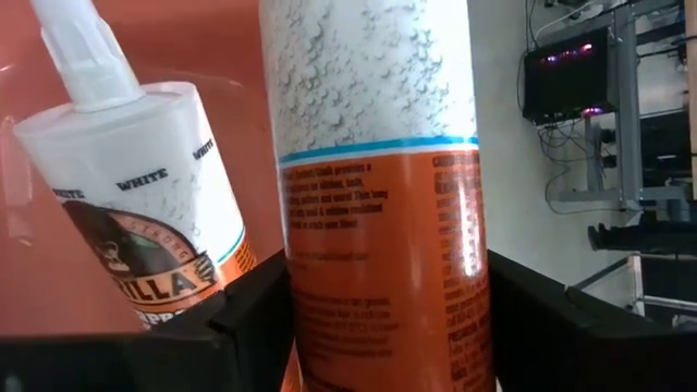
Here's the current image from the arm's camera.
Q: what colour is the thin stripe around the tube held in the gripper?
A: The thin stripe is blue.
Q: whats the distance gripper tips -> the orange-and-white sealant tube @ (x=375, y=163)
Tell me briefly.
A: 4.9 cm, roughly.
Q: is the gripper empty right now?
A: No, it's holding a tube.
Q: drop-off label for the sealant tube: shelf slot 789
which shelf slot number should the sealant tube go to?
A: It should go to shelf slot 789.
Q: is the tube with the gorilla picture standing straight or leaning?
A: It's leaning over to one side.
